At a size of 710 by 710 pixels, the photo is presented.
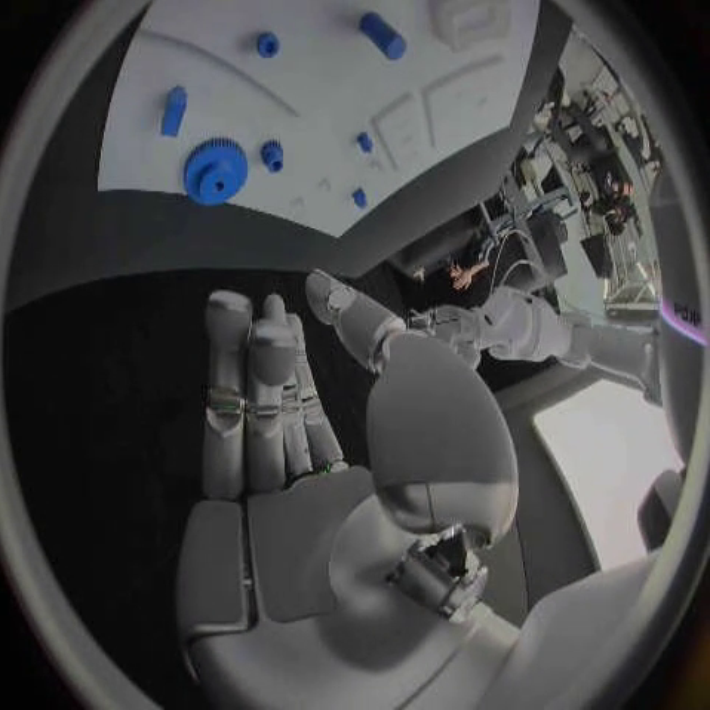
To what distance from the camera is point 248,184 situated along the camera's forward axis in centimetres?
16.7

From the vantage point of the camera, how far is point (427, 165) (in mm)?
271

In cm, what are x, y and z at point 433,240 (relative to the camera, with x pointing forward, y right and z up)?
(139.9, 61.8, 71.3)

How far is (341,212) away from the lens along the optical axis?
31.5cm

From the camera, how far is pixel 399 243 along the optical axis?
63.4 centimetres

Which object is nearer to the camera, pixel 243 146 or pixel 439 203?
pixel 243 146

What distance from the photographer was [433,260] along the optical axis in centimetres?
156.0

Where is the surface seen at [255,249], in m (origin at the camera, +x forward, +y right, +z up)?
(0.298, -0.169, 0.145)

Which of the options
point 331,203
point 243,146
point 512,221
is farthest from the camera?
point 512,221

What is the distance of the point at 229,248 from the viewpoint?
25.2cm

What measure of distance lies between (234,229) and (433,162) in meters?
0.33

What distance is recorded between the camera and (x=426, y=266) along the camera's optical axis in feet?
5.37

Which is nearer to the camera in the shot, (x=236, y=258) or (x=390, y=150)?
(x=390, y=150)

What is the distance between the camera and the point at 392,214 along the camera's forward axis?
16.39 inches

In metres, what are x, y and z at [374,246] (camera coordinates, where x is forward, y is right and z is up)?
(0.565, 0.059, 0.261)

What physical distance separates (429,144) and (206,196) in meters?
0.29

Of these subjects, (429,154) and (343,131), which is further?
(429,154)

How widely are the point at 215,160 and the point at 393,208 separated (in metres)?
0.37

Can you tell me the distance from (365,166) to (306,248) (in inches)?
7.84

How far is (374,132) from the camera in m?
0.18

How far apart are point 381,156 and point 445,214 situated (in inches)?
16.65

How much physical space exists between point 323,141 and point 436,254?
61.18 inches

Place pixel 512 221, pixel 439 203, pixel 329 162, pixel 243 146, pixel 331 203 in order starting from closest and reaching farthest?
pixel 243 146
pixel 329 162
pixel 331 203
pixel 439 203
pixel 512 221
